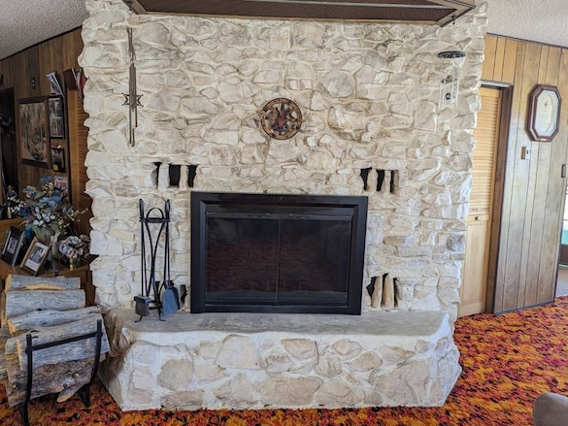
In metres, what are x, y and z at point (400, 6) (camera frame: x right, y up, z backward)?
(0.60, 1.07, -2.29)

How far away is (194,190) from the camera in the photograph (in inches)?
105

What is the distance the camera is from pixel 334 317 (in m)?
2.73

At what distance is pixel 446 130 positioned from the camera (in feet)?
8.92

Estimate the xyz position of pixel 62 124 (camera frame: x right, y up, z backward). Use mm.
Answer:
(-1816, 725, -3637)

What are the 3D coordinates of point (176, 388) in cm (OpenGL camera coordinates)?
(-60, -98, -248)

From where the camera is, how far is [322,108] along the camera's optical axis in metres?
2.65

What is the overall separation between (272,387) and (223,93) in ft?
5.63

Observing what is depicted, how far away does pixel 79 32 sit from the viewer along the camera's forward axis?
3328mm

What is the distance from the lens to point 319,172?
271 centimetres

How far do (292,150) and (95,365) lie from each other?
1.63 m

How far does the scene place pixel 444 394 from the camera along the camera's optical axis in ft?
8.62

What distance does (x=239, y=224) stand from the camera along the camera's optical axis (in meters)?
2.70

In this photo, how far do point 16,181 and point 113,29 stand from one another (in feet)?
10.8

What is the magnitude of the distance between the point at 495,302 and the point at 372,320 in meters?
1.82

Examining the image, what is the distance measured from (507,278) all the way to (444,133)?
1.94 meters

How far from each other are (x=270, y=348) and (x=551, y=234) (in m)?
3.10

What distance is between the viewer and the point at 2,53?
14.3ft
